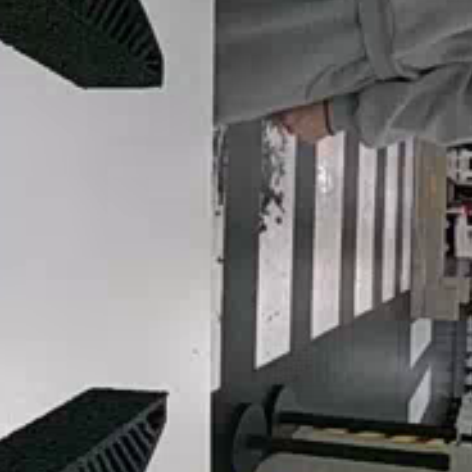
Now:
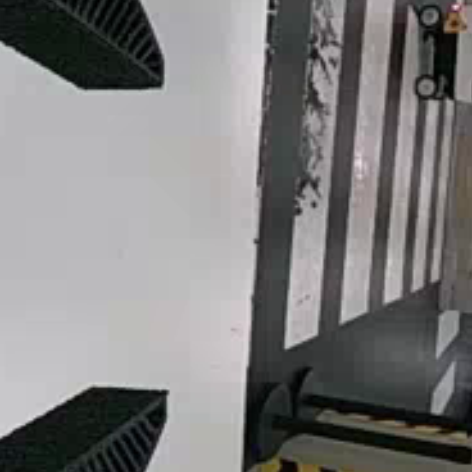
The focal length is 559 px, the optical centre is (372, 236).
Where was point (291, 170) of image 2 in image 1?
[254, 187]
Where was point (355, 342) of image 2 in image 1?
[328, 356]
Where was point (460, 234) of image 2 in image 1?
[428, 243]
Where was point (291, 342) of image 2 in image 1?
[262, 360]
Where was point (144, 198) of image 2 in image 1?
[97, 223]
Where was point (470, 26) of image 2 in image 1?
hidden
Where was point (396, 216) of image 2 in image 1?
[363, 228]
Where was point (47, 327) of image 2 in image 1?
out of view
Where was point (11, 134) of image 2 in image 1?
out of view
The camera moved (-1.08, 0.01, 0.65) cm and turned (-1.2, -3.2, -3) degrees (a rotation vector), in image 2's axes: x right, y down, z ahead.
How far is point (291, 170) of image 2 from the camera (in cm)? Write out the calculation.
Match in image 1: (254, 187)
Lens distortion: small
Corrected for the turn = (254, 187) rotated by (1.2, 3.2, 3) degrees = (289, 170)
Disparity in x = 289 - 291 = -2 px, too small to triangulate
Depth by eye ~ 243.3 cm
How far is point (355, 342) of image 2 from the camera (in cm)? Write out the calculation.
Match in image 1: (328, 356)
Lens distortion: small
Corrected for the turn = (328, 356) rotated by (1.2, 3.2, 3) degrees = (354, 342)
Disparity in x = 354 - 355 = -1 px, too small to triangulate
Depth by eye ~ 358.4 cm
